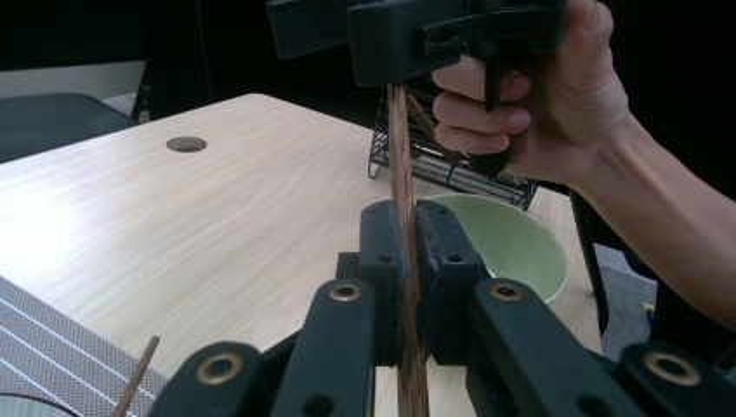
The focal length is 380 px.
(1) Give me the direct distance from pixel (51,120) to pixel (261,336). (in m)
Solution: 1.030 m
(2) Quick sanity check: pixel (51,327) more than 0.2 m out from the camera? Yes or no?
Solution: yes
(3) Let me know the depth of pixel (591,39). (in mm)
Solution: 168 mm
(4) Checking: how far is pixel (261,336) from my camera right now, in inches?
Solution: 10.8 in
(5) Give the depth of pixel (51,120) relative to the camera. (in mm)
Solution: 939 mm
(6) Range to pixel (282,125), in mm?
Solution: 604 mm
